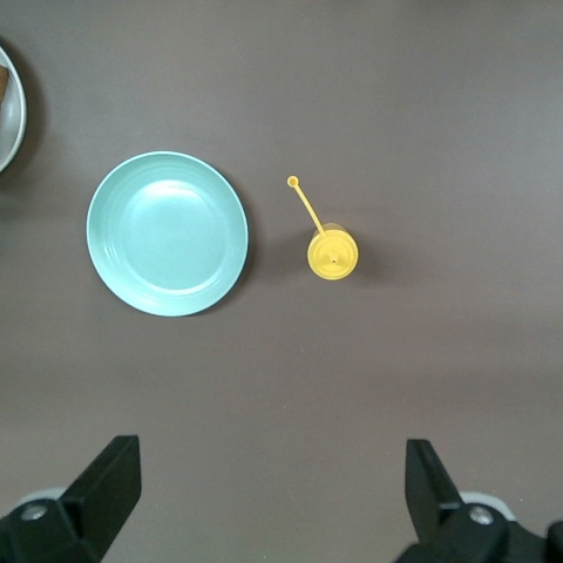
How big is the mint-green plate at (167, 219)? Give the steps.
True size ~ 19.9 cm
Edges: (167, 153), (167, 316)
Size in the image = 316 - 153 = 163 px
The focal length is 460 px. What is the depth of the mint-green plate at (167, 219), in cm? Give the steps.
Depth = focal length * true size / size in the image = 460 * 19.9 / 163 = 56.2 cm
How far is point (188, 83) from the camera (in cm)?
54.4
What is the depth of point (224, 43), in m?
0.54
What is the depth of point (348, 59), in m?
0.53
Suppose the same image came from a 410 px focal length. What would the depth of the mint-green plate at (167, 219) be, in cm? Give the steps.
Depth = focal length * true size / size in the image = 410 * 19.9 / 163 = 50.1 cm
